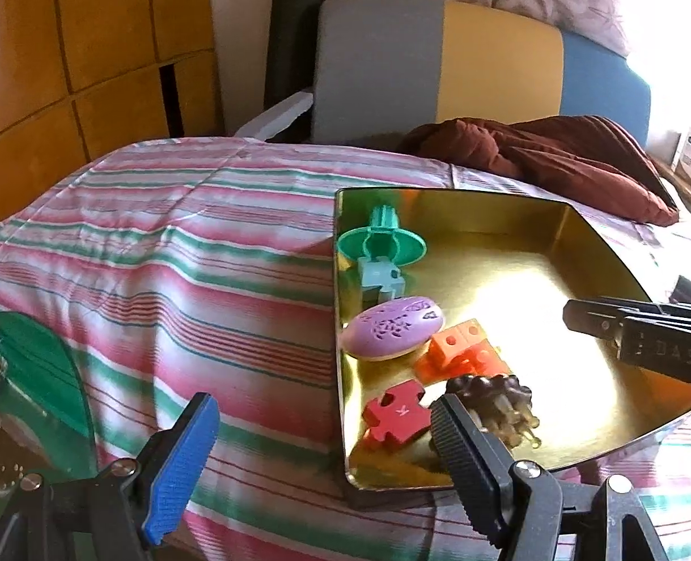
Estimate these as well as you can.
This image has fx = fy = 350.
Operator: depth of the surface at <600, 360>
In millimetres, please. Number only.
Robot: 240
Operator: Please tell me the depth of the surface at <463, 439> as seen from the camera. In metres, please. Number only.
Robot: 0.086
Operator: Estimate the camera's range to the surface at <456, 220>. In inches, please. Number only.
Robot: 14.1
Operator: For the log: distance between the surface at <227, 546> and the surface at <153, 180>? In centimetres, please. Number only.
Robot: 52.4
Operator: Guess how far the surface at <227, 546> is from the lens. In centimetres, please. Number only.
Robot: 14.5
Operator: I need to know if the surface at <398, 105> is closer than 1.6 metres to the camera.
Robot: yes
